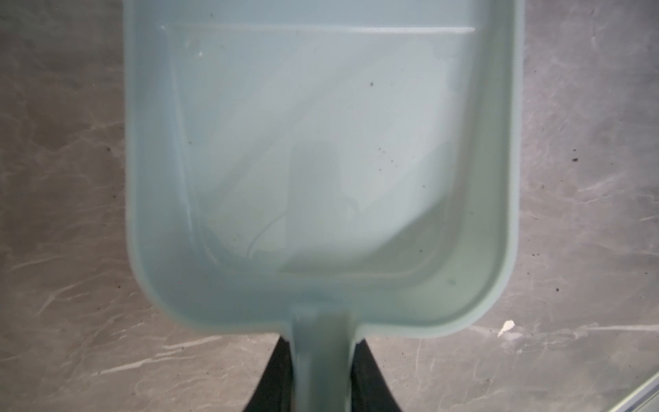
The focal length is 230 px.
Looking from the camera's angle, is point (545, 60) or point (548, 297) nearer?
point (545, 60)

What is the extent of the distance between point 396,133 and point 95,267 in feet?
0.54

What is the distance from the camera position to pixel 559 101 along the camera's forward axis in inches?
5.10

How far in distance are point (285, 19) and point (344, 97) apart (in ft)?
0.13

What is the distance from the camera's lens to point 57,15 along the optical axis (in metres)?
0.10

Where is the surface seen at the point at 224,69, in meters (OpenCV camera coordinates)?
(-0.044, -0.057, 0.106)

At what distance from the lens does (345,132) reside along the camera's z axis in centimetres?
11.3

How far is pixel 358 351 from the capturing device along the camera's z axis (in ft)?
0.26

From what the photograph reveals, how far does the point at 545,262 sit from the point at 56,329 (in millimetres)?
288

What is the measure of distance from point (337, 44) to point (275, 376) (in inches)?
4.89

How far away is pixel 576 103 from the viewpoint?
0.13 meters

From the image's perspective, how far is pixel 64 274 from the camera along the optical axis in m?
0.12

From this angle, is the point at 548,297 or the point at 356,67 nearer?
the point at 356,67

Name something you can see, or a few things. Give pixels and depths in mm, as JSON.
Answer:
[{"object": "empty pale blue dustpan", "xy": [321, 160], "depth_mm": 115}]

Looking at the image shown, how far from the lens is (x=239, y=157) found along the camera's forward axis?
0.11 meters

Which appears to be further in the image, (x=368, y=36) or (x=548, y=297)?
(x=548, y=297)

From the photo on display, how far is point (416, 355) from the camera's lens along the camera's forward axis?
0.15m

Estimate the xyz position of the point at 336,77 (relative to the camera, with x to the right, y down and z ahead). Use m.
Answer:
(0.007, -0.054, 0.108)
